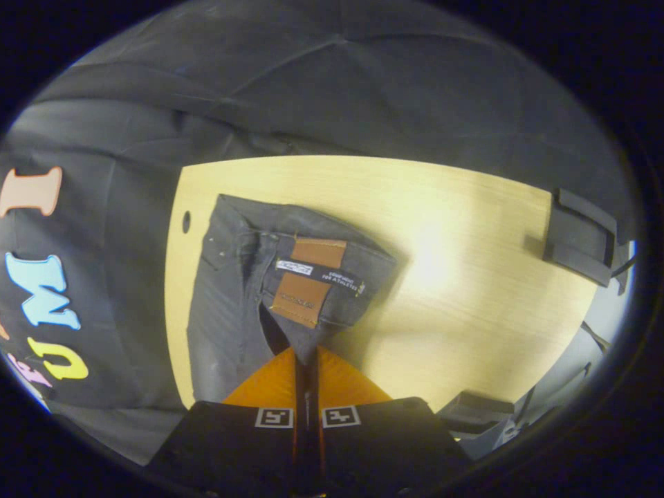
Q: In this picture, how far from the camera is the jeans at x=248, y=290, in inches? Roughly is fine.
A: 9 inches
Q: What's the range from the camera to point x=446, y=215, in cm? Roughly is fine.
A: 15 centimetres
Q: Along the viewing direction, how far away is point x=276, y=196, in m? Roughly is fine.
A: 0.25 metres
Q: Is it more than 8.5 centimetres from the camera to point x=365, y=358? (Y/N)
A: Y
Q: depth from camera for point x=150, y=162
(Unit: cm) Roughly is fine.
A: 48 centimetres
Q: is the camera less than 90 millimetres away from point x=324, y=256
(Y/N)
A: N
